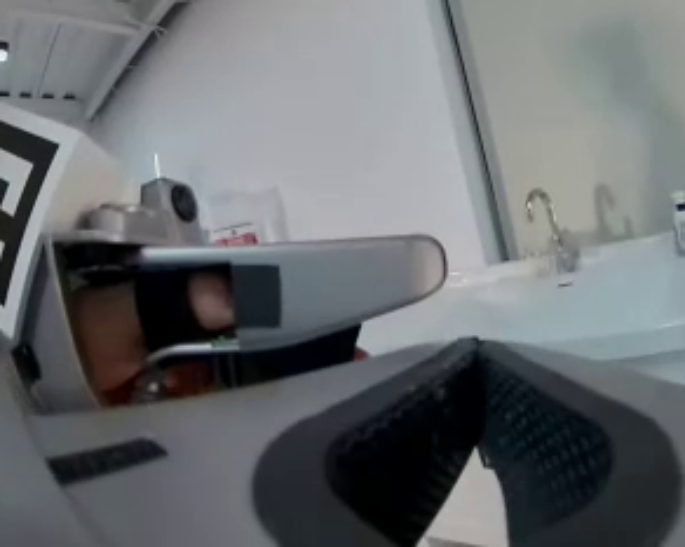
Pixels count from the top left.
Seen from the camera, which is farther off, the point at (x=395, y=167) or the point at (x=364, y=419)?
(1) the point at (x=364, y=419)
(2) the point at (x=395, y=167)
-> 2
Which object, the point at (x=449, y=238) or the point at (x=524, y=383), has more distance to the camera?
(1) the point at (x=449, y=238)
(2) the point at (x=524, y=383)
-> 1
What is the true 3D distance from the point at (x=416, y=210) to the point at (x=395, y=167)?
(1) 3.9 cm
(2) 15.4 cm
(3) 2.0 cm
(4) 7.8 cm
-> 2
